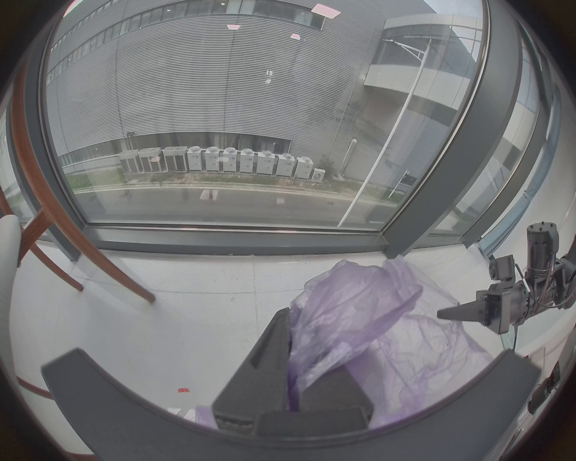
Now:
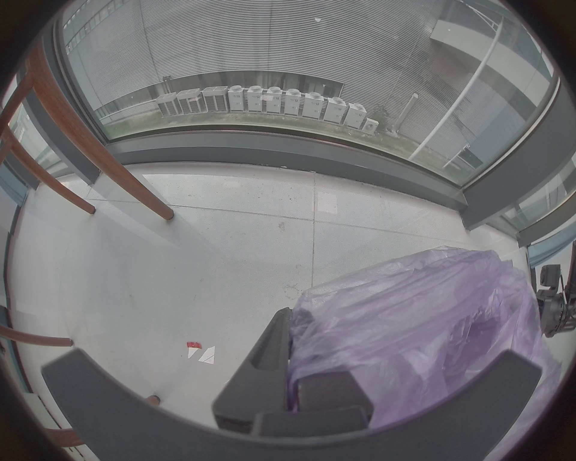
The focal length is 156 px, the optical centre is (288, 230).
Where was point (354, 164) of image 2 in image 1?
[280, 245]
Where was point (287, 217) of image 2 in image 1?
[236, 293]
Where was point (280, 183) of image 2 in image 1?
[229, 268]
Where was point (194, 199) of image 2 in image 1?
[168, 285]
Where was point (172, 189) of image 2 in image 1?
[149, 276]
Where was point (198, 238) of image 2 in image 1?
[175, 314]
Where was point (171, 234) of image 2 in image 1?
[155, 313]
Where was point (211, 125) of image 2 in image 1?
[174, 224]
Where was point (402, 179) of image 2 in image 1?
[320, 246]
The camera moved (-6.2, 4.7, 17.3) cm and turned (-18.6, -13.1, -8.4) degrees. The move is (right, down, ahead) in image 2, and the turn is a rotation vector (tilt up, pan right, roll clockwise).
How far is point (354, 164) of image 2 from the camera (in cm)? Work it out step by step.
Same point in image 1: (280, 245)
Lens distortion: too large to triangulate
Estimated depth ≈ 35.4 cm
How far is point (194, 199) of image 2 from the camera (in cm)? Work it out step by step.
Same point in image 1: (168, 285)
Lens distortion: too large to triangulate
Estimated depth ≈ 32.9 cm
